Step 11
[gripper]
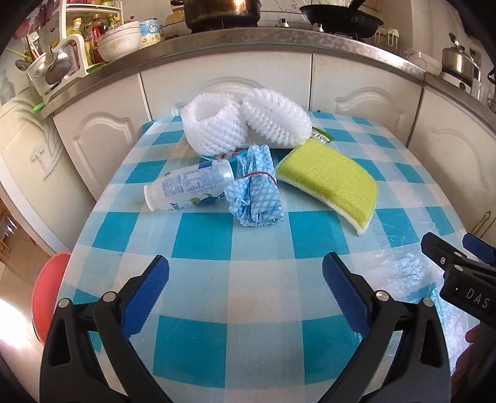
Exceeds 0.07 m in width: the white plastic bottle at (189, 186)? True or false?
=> False.
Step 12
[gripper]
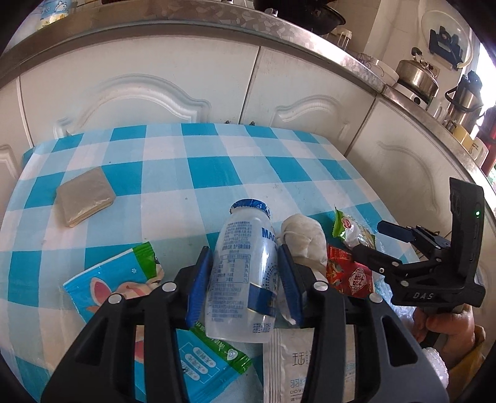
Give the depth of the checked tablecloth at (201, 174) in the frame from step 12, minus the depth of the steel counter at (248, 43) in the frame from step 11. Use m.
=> -0.077 m.
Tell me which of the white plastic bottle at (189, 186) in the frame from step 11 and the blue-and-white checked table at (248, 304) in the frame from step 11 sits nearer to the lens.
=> The blue-and-white checked table.
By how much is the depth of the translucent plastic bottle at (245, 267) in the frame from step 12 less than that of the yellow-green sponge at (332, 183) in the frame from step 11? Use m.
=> 0.104 m.
